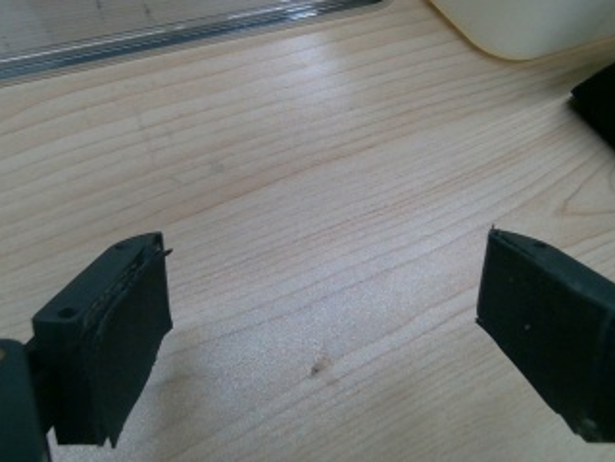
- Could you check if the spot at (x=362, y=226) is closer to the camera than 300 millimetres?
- Yep
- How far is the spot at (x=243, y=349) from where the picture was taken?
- 125 millimetres
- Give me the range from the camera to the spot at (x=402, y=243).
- 151 millimetres
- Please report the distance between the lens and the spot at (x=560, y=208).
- 168 millimetres
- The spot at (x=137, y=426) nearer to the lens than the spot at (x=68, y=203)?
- Yep
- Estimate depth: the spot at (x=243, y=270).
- 138 millimetres
